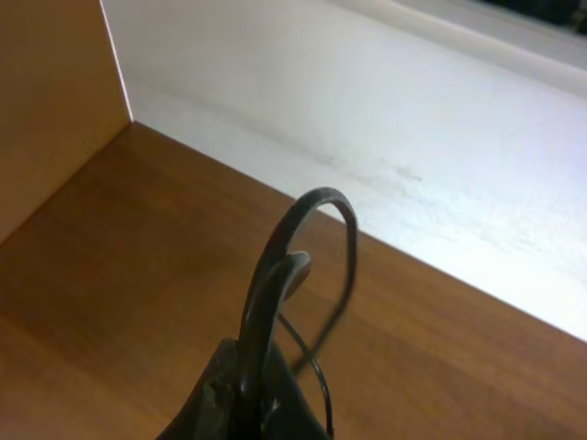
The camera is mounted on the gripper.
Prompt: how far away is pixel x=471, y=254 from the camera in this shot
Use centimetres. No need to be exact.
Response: 65

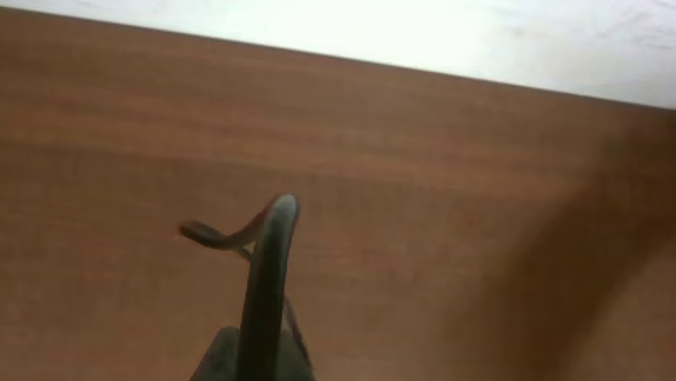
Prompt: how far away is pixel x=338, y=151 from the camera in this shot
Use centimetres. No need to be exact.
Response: 60

